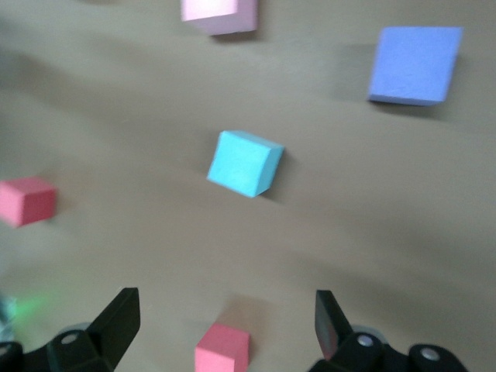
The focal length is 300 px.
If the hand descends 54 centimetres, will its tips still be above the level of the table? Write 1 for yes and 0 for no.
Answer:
0
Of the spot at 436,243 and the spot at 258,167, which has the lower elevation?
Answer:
spot at 436,243
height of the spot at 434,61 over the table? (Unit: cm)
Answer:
6.5
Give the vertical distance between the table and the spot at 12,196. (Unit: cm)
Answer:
6.4
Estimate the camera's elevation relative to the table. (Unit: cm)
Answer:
37.5
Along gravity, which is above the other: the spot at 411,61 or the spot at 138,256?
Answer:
spot at 411,61
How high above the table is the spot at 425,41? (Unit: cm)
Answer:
6.5
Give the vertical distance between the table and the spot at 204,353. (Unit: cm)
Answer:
5.8
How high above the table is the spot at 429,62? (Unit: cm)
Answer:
6.5
